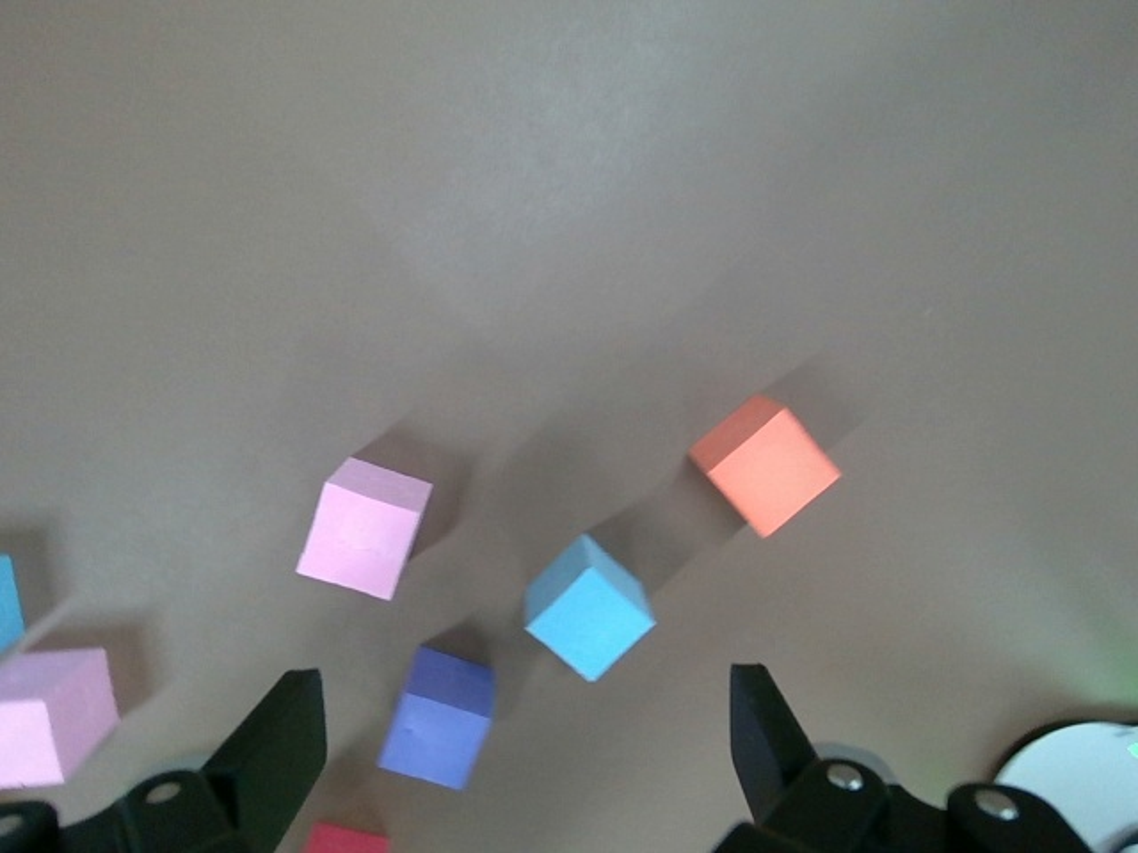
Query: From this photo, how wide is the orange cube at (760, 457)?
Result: Looks like 2.5 inches.
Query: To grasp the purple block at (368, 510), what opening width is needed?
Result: The purple block at (368, 510): about 2.4 inches.
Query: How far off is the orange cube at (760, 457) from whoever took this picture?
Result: Approximately 16.9 inches.
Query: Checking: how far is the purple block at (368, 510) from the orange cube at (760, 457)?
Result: Straight line: 9.6 inches.
